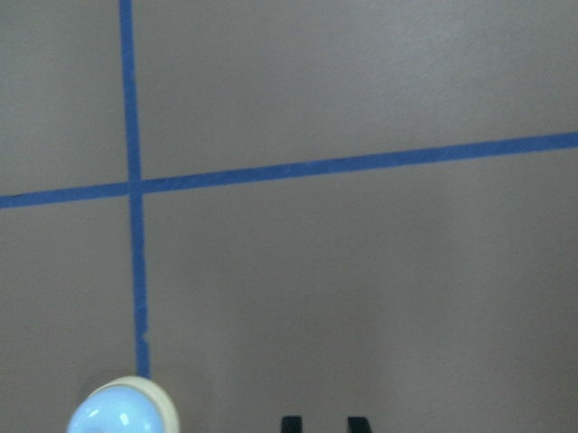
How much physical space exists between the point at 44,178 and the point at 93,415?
0.170 metres

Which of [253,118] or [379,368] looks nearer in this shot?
[379,368]

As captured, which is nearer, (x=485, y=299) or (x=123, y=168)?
(x=485, y=299)

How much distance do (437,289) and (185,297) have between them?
16.7cm

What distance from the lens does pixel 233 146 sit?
290mm

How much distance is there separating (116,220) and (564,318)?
0.987ft

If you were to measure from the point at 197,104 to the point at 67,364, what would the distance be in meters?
0.205

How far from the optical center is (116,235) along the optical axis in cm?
29.5

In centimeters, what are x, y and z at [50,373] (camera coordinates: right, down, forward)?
(-16.8, 11.2, 29.3)

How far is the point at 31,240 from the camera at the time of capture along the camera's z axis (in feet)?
0.994

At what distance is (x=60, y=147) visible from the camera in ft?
1.001

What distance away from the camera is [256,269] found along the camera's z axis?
0.280 metres

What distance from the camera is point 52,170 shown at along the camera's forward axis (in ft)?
0.999

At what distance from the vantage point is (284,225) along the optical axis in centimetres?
28.0

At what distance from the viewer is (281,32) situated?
11.49 inches

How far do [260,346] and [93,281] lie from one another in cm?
12.7

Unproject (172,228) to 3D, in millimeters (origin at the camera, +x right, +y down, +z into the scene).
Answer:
(-81, 10, 290)

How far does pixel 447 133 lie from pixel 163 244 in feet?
0.674

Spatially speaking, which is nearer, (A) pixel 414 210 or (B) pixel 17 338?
(A) pixel 414 210

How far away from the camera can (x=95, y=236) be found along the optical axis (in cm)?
29.7

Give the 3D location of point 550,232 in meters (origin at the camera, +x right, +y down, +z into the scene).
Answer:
(0.163, 0.011, 0.260)
